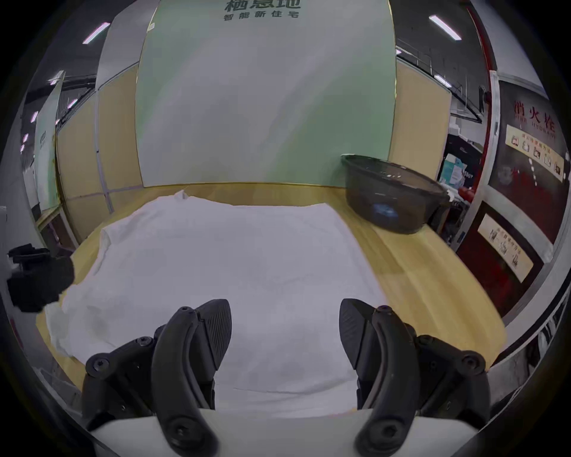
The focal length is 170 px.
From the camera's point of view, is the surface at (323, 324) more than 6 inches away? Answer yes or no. yes
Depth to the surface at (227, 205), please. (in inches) It's 18.0 inches away.
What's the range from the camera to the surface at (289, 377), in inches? That's 5.8 inches.
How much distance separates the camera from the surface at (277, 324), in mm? Maybe 209 millimeters.
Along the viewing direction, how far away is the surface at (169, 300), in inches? 8.4 inches, roughly.
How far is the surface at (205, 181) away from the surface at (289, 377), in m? Roughly 0.716 meters in a straight line.
